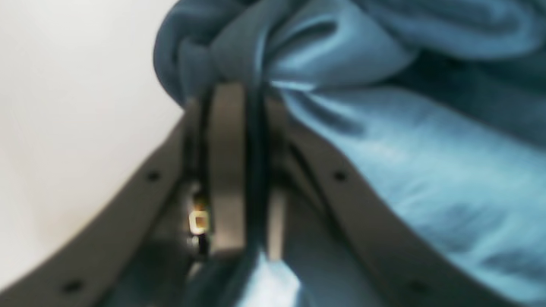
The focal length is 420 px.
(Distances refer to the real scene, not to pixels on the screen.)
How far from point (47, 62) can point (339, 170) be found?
161 millimetres

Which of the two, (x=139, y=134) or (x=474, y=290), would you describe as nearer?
(x=474, y=290)

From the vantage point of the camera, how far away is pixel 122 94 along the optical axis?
0.18 m

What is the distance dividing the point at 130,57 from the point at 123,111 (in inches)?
1.02

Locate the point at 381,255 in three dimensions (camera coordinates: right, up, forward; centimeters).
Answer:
(1.6, -1.5, 6.4)

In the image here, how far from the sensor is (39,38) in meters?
0.19

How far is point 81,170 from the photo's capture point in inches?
6.98

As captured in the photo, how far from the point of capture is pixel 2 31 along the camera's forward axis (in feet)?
0.61

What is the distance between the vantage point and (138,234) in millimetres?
67

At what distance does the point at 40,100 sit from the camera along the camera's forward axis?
7.14 inches

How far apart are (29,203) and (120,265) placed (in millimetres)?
140

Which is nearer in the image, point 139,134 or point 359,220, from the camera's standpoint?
point 359,220

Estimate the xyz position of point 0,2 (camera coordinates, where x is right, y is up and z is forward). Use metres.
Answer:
(-0.131, 0.072, 0.189)

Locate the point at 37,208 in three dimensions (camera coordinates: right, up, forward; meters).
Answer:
(-0.101, -0.023, 0.173)

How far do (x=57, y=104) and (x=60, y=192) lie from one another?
4.0cm

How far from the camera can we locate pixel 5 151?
176mm

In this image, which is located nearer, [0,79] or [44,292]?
[44,292]

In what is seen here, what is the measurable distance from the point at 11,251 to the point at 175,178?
130mm

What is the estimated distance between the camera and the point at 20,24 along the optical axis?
0.19 m

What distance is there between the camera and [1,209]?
0.564 ft

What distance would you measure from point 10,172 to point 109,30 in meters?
0.08
